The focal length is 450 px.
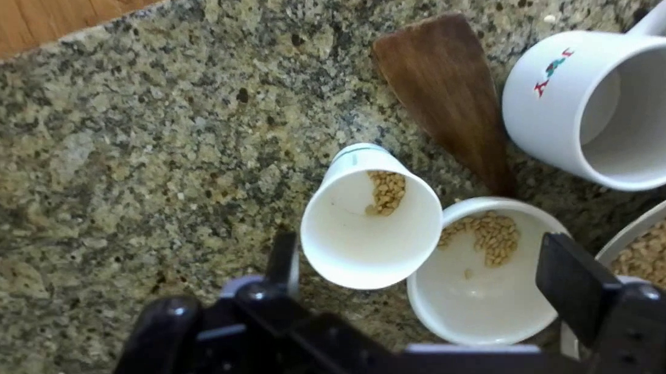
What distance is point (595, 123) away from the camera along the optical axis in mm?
345

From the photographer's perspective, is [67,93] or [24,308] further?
[24,308]

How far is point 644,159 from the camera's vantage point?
0.288m

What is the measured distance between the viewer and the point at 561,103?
0.269 m

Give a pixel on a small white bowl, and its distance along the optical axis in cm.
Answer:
(481,307), 40.4 cm

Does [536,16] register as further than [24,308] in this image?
No

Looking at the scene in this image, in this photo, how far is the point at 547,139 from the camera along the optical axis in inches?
11.15

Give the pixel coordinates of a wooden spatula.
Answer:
(445, 88)

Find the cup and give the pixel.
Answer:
(366, 249)

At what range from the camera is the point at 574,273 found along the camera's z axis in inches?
5.34

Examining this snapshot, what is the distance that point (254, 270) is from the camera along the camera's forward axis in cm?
42.3

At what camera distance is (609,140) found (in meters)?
0.331

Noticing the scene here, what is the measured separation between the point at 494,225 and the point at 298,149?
18.1cm

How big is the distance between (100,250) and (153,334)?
1.213 ft

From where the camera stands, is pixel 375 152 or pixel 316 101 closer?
pixel 375 152

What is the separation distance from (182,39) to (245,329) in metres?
0.301

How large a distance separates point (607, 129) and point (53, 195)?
18.25 inches

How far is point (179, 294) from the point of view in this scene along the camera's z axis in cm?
43.4

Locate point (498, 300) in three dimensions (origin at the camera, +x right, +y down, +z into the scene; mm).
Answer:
(151, 103, 405)

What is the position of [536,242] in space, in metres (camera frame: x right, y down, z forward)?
(0.172, 0.047, 0.376)
